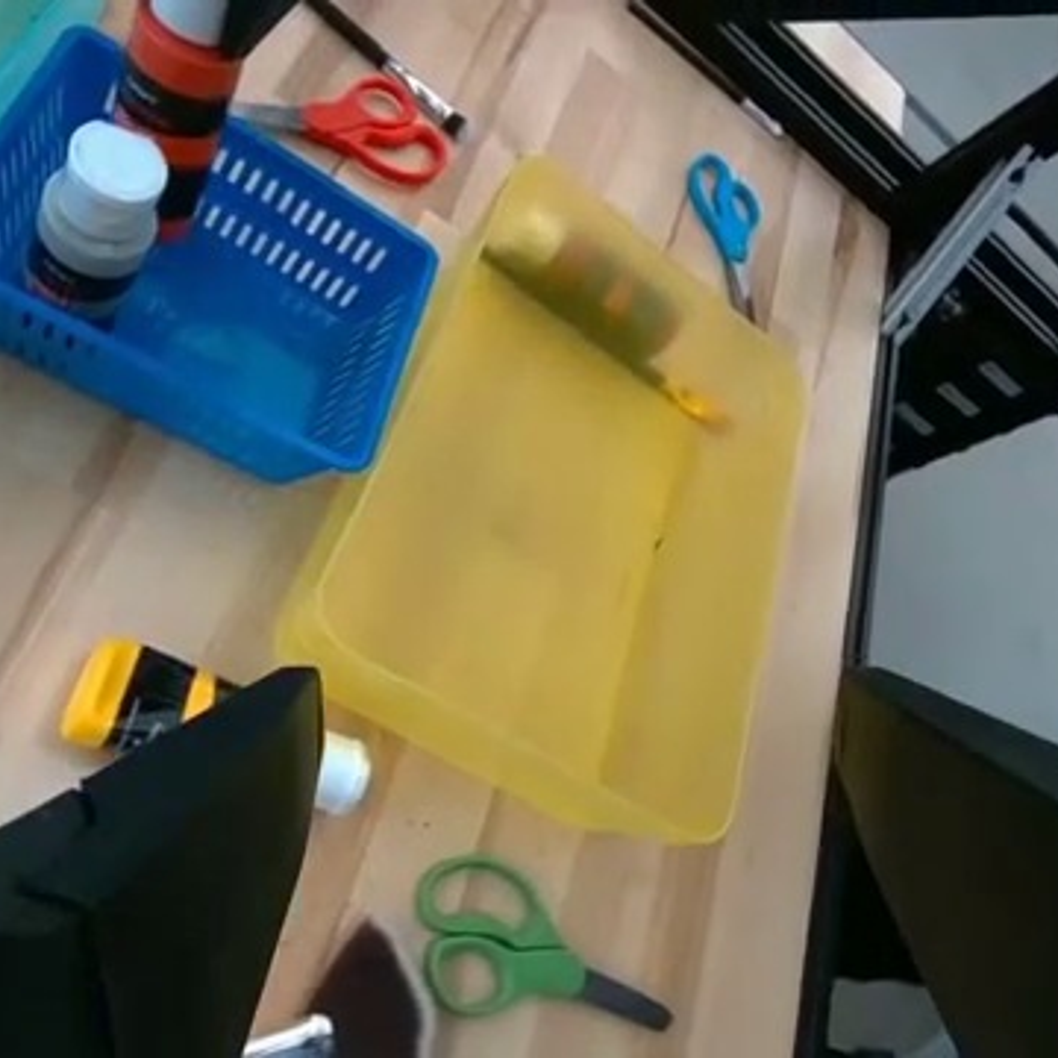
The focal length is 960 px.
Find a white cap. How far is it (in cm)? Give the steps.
Position in the image: (116, 160)
Endpoints: (89, 234), (129, 133)
Span in pixels = √((129 - 89)² + (234 - 133)²) = 109 px
Real span ≈ 3.1 cm
Depth = focal length × real span / span in pixels = 960 × 3.1 / 109 = 27.3 cm
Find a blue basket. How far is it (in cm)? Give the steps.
Position in the image: (251, 351)
Endpoints: (111, 404), (273, 144)
Span in pixels = √((273 - 111)² + (404 - 144)²) = 306 px
Real span ≈ 11.6 cm
Depth = focal length × real span / span in pixels = 960 × 11.6 / 306 = 36.4 cm
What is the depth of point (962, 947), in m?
0.082
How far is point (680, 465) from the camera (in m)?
0.511
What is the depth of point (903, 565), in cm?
209.9
